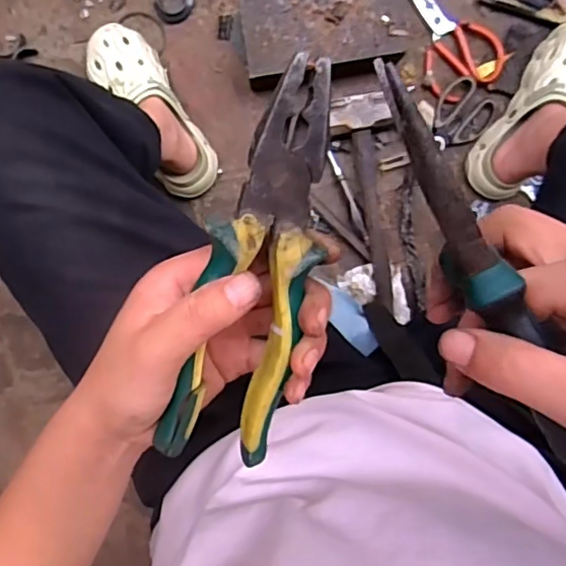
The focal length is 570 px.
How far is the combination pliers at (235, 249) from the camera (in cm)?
26.0
